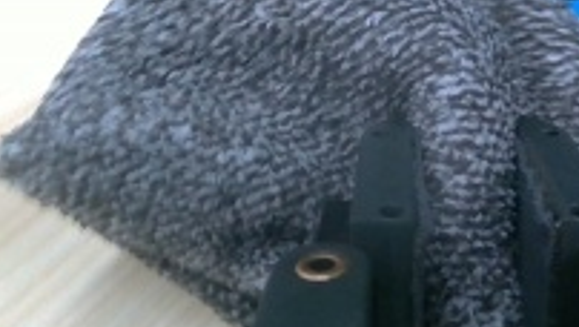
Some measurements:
Query: How far away from the viewer does the spot at (x=245, y=199) sit? Round it. Don't use digits.
Result: Ten centimetres
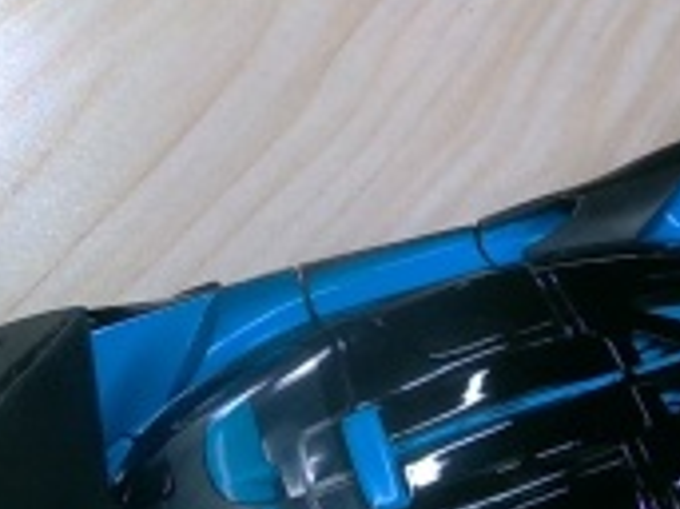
Query: How far away from the viewer does the spot at (x=324, y=347) sit? Round it. Don't use digits.
Result: Ten centimetres
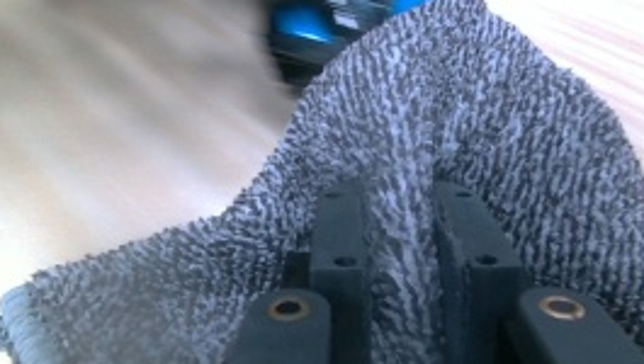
Query: How far away from the viewer does the spot at (x=637, y=282) sit? Round it. Don't use digits.
Result: Eight centimetres
